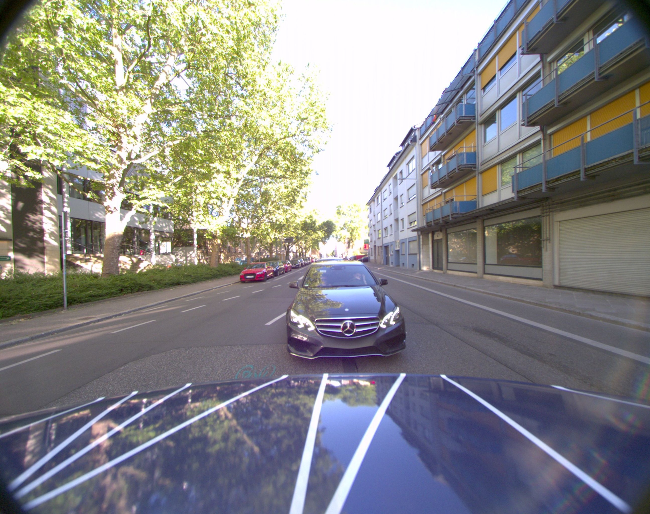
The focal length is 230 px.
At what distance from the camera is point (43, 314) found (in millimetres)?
6942

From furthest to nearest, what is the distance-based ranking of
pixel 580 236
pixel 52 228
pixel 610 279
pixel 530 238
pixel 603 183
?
pixel 530 238, pixel 52 228, pixel 580 236, pixel 610 279, pixel 603 183

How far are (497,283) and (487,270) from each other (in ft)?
3.37

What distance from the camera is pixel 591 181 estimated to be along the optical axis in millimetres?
6406

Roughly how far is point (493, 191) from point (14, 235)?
25.6 metres

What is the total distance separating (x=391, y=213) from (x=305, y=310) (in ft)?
101

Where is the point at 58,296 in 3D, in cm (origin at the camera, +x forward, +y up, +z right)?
(757, -124, -888)

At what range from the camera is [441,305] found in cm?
781

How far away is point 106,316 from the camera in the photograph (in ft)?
23.9

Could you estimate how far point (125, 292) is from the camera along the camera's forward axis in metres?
9.82

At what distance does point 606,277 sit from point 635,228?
1622 millimetres

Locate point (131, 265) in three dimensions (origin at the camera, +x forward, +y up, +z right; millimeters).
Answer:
(18286, -499, -15599)

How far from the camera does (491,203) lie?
12199 mm

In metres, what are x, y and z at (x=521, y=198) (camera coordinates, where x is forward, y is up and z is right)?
(8.55, 2.29, 7.32)

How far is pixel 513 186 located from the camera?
29.1 feet

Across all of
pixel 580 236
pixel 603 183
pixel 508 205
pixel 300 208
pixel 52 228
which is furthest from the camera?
pixel 300 208

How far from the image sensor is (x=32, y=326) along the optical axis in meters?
6.33

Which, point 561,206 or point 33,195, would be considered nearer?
point 561,206

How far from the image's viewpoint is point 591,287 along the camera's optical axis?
768 centimetres

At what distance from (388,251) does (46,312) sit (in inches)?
1305

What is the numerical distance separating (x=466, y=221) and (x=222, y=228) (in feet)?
55.5

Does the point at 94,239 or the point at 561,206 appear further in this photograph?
the point at 94,239

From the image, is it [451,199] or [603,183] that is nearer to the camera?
[603,183]
